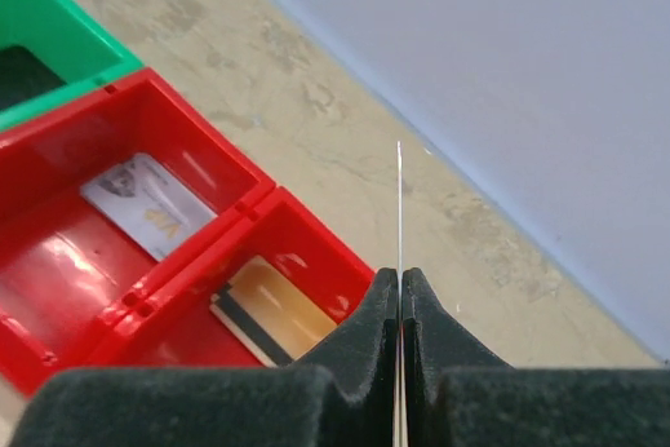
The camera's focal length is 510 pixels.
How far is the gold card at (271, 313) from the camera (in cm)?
39.2
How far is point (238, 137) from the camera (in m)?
0.451
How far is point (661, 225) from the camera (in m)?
0.528
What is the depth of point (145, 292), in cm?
27.2
